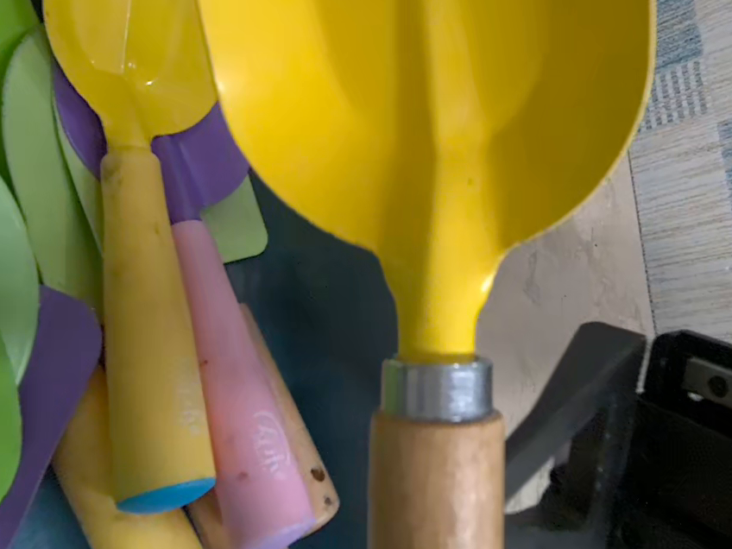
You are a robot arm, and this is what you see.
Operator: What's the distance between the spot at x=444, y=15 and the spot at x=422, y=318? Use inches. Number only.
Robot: 1.7
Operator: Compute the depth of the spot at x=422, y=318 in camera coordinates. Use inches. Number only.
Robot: 3.5
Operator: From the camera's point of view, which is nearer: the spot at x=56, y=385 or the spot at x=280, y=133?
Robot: spot at x=280, y=133
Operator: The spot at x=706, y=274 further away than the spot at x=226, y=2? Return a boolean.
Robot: true
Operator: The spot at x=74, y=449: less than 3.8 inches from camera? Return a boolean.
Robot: false
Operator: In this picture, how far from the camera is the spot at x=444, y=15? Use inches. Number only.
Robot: 3.4
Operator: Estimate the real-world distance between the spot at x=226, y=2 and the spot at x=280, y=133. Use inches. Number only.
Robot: 0.8
